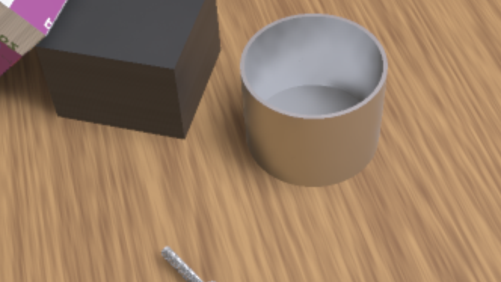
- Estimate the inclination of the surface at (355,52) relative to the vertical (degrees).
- 0°
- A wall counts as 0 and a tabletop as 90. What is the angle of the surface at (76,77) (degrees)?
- 0°
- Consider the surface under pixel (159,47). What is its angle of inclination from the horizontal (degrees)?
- 0°
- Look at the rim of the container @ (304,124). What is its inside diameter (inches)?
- 2.4 in
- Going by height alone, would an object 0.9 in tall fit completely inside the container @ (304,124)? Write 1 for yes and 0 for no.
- 1
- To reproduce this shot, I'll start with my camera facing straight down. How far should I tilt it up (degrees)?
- 40°
